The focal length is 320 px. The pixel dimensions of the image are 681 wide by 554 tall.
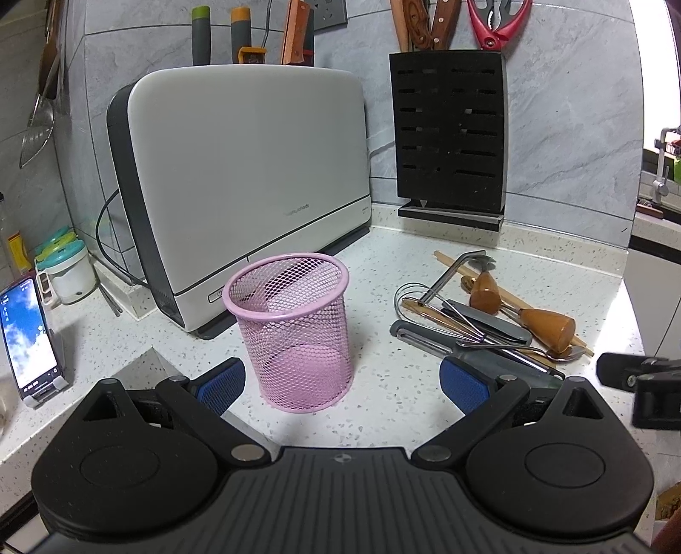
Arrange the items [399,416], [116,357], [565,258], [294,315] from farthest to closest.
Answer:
[565,258], [116,357], [399,416], [294,315]

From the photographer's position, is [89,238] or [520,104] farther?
[89,238]

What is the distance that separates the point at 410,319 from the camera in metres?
0.320

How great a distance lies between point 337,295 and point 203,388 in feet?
0.355

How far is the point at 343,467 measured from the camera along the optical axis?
0.055m

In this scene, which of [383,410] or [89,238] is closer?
[383,410]

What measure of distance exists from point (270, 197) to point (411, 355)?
0.232 metres

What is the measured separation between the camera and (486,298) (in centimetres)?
30.2

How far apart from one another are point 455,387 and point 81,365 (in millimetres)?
405

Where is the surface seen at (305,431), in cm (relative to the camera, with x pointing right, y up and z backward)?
(-2.6, -11.0, -21.8)

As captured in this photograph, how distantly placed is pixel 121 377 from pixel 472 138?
517 millimetres

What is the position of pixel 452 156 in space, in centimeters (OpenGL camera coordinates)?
(15.6, 17.7, -39.8)

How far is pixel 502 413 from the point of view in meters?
0.073

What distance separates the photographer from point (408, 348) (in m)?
0.288

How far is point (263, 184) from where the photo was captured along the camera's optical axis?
0.338 meters

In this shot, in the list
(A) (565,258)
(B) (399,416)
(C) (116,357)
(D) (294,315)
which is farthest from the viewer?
(A) (565,258)

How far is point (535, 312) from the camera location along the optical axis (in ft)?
0.889

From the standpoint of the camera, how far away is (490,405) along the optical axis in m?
0.077

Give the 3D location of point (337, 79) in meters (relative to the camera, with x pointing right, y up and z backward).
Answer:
(-0.005, 0.296, -0.393)

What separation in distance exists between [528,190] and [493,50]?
0.701ft

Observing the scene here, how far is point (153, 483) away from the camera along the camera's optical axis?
44mm

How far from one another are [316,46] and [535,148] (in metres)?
0.419

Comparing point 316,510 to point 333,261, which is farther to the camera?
point 333,261
